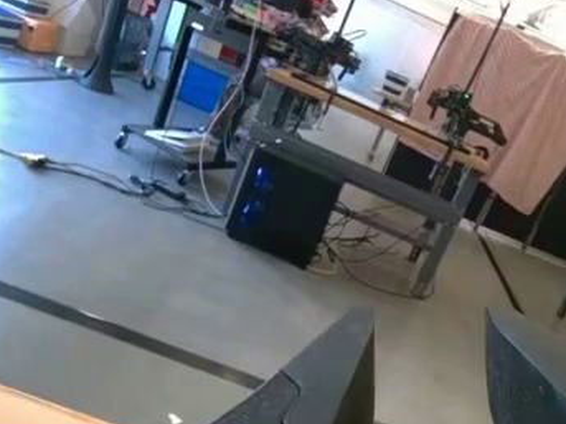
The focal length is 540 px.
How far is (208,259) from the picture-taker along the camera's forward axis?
2632mm

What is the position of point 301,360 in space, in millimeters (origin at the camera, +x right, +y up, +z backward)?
(3, -22, -79)

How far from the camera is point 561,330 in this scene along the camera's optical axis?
10.703 feet

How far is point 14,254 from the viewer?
7.139 feet

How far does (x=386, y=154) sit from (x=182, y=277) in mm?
1915

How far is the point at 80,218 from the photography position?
2611 mm

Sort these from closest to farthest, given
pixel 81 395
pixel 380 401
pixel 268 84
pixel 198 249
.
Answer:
pixel 81 395 < pixel 380 401 < pixel 198 249 < pixel 268 84

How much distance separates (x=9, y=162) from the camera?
295.1 cm

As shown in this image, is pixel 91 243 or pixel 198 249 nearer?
pixel 91 243

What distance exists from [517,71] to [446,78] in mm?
656

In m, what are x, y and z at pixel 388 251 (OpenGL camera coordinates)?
(0.725, -0.272, -3.605)

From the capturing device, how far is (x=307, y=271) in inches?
113.30

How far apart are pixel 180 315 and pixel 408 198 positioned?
4.335 ft

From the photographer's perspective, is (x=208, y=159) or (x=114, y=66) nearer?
(x=208, y=159)

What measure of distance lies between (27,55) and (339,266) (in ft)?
11.761

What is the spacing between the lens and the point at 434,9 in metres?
4.501

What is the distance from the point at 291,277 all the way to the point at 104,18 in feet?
10.141

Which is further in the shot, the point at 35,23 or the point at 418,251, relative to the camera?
the point at 35,23

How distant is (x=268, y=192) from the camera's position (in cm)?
283.3

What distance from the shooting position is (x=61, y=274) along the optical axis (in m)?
2.144

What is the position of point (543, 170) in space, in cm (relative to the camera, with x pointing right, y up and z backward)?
(248.5, 40.5, -479.5)

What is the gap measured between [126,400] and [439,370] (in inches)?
52.84

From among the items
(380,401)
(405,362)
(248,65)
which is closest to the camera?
(380,401)
